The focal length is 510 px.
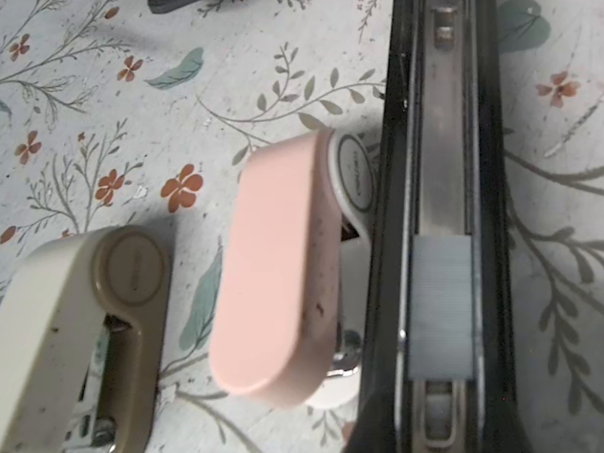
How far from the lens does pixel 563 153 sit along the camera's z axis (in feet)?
0.41

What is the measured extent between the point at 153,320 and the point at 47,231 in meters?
0.07

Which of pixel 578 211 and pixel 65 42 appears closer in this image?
pixel 578 211

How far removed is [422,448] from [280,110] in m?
0.12

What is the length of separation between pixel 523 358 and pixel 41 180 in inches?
7.98

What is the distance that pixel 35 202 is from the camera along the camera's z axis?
9.40 inches

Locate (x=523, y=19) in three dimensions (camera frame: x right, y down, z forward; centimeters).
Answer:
(6.7, -5.9, 13.8)

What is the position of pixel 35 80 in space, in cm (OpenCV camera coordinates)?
(-11.7, -6.6, 26.7)

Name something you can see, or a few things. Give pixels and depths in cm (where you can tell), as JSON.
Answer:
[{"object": "pink mini stapler", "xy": [276, 273], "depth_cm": 11.9}, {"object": "staples", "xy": [443, 305]}, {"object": "beige mini stapler", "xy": [50, 360], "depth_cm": 15.7}]

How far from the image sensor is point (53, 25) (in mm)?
275

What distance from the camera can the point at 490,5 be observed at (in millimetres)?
124

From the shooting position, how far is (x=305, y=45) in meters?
0.18

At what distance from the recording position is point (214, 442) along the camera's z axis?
16.3 cm

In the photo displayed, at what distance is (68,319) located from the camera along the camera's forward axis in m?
0.16

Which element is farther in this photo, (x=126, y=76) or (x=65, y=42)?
(x=65, y=42)

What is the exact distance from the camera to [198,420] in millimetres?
168

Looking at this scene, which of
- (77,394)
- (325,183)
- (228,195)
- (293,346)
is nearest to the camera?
(293,346)

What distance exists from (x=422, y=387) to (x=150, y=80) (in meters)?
0.18
